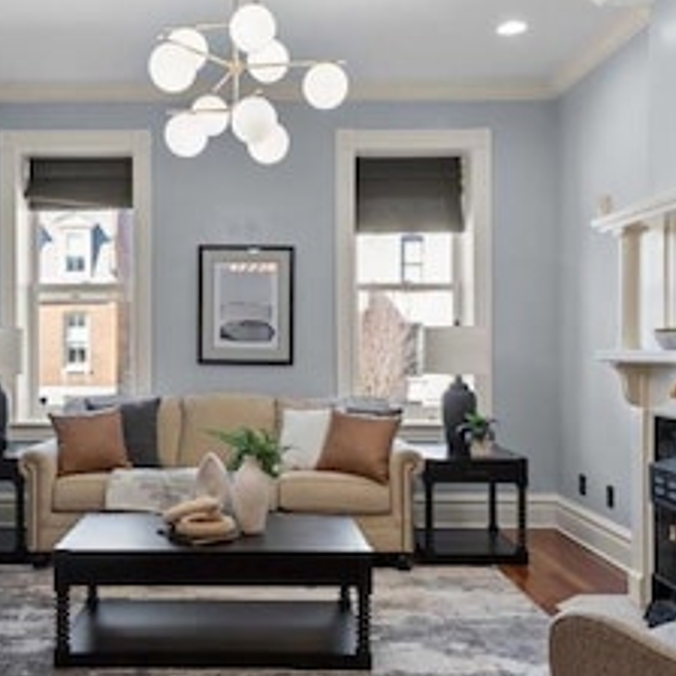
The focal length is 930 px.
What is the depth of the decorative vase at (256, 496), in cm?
357.0
